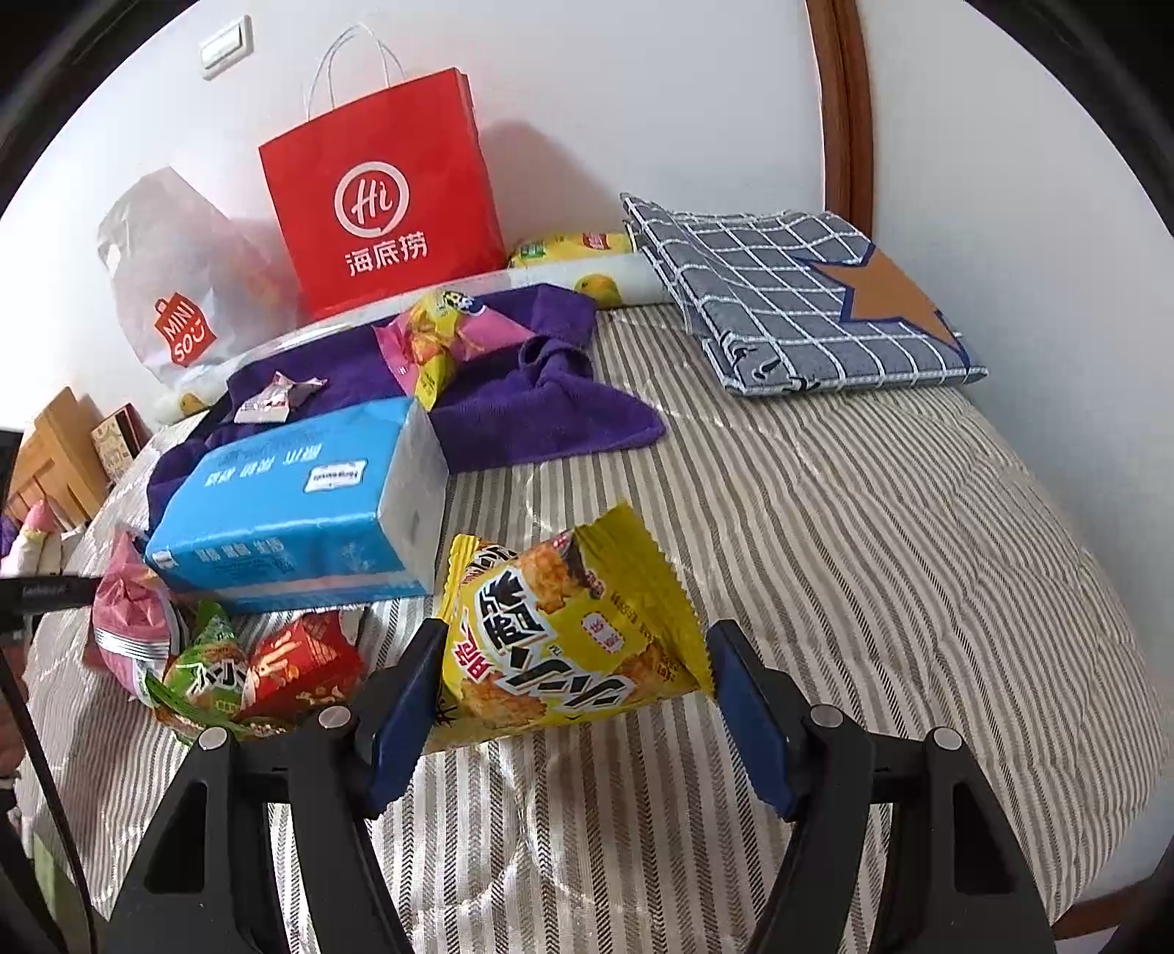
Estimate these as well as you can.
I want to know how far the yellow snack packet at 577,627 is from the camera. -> 8.7 centimeters
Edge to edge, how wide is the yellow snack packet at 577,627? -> 5.3 centimeters
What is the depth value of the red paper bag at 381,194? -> 33.4 centimeters
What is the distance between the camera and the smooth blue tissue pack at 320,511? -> 14.9 centimeters
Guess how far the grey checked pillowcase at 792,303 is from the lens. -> 30.5 centimeters
